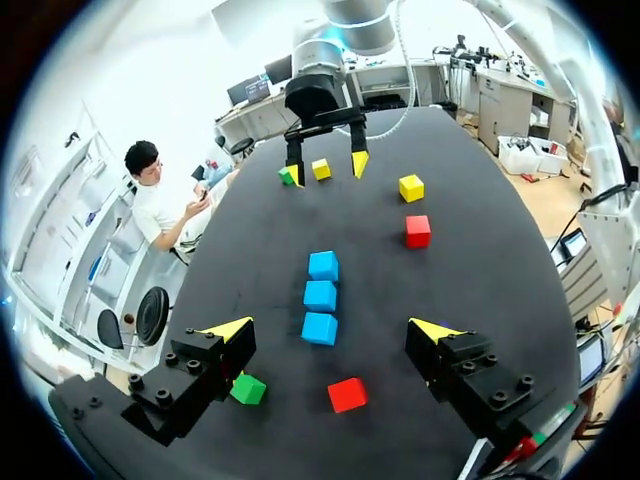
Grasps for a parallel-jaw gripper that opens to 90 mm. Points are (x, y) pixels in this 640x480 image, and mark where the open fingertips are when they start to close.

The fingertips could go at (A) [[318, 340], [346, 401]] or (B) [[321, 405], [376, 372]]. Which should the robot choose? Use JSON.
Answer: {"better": "B", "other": "finger_hits_object"}

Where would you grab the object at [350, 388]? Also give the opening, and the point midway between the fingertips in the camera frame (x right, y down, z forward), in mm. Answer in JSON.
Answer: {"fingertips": [[327, 401], [375, 385]], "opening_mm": 54, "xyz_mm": [22, 155, 178]}

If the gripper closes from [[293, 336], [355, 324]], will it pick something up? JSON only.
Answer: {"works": true}

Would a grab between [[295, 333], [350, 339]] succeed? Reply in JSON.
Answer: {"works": true}

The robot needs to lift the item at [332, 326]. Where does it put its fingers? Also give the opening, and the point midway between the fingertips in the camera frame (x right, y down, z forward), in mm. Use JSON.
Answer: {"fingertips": [[301, 327], [346, 334]], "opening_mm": 56, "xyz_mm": [-8, 101, 231]}

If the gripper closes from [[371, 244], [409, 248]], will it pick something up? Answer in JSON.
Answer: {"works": false, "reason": "finger_hits_object"}

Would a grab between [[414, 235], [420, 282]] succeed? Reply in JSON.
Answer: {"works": false, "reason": "finger_hits_object"}

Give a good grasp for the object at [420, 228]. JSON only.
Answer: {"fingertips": [[398, 236], [435, 234]]}

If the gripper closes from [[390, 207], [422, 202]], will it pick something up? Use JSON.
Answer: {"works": false, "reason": "slips"}

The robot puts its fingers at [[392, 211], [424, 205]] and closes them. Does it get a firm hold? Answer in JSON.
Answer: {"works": false, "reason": "misses"}

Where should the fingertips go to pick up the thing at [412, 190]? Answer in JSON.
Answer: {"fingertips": [[397, 197], [424, 188]]}

